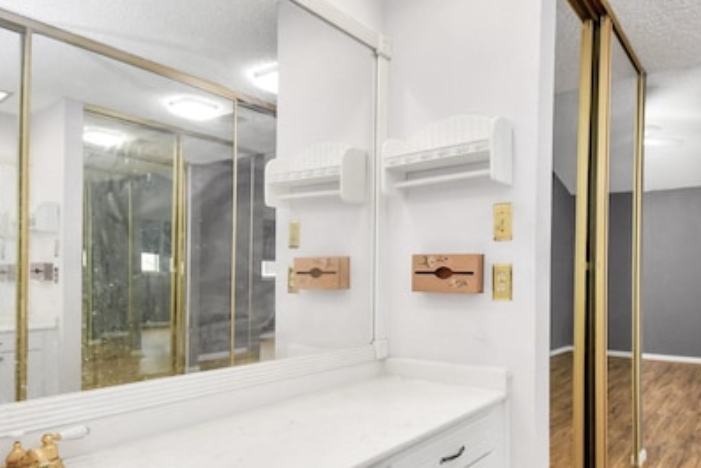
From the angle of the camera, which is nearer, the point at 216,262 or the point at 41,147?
the point at 41,147

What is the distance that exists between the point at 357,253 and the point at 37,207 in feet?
3.55

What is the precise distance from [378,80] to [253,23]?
1.97ft

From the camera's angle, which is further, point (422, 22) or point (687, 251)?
point (687, 251)

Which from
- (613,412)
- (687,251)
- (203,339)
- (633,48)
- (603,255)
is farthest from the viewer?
(687,251)

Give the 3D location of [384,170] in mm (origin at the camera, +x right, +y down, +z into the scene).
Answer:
(146, -247, 2010)

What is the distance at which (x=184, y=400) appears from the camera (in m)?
1.44

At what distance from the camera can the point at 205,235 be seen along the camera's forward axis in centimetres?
158

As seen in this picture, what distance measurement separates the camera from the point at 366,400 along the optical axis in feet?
5.42

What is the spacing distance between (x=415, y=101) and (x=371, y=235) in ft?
1.90

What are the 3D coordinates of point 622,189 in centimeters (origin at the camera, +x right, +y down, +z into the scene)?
(205, -33, 351)

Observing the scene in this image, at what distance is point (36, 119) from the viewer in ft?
4.22

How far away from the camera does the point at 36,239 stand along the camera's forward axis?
1.27 metres

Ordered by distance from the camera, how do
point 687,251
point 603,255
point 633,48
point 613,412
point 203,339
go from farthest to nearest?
point 687,251
point 613,412
point 633,48
point 603,255
point 203,339

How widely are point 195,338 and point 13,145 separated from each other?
64 cm

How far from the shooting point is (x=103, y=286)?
1.35 m

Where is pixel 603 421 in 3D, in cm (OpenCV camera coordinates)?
(129, 95, 229)

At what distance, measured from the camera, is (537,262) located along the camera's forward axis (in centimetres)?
167

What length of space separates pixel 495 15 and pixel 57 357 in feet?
5.77

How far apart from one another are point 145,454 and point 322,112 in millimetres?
1315

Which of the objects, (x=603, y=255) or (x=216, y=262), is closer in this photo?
(x=216, y=262)

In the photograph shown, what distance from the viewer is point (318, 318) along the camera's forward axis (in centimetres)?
189

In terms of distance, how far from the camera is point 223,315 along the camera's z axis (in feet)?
5.28
